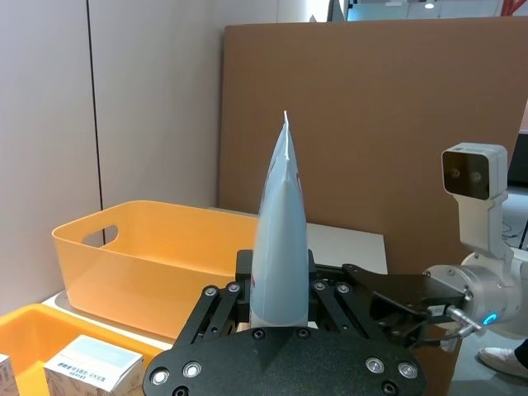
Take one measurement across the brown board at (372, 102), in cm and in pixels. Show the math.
Actual size: about 50.8 cm
Edge pixels: (372, 22), (372, 232)
Size in the image = 232 - 22 = 210 px
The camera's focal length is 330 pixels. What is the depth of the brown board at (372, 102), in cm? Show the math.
Distance from the camera = focal length * actual size / size in the image = 330 * 50.8 / 210 = 79.8 cm
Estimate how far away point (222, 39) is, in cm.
88.9
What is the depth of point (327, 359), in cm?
11.9
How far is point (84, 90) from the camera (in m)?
0.496
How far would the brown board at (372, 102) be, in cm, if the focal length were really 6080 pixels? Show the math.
Distance from the camera = focal length * actual size / size in the image = 6080 * 50.8 / 210 = 1470.8 cm
